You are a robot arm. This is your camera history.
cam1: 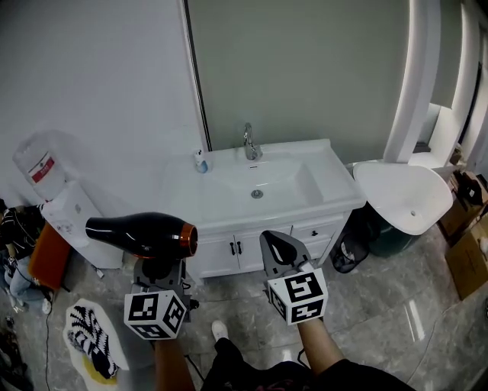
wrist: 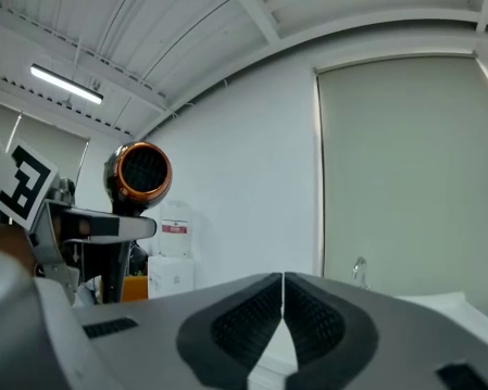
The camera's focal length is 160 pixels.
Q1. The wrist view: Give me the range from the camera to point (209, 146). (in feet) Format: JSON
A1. {"result_ft": 5.0}

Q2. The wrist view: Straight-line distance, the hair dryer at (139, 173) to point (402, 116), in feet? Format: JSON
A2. {"result_ft": 4.2}

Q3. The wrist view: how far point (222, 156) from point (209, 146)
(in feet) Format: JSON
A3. {"result_ft": 0.8}

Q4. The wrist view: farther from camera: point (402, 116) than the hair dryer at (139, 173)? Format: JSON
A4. {"result": true}

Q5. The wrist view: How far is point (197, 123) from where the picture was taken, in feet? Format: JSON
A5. {"result_ft": 5.9}

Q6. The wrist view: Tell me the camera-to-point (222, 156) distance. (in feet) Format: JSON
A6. {"result_ft": 4.5}

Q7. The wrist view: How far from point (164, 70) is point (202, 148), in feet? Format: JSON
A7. {"result_ft": 3.8}

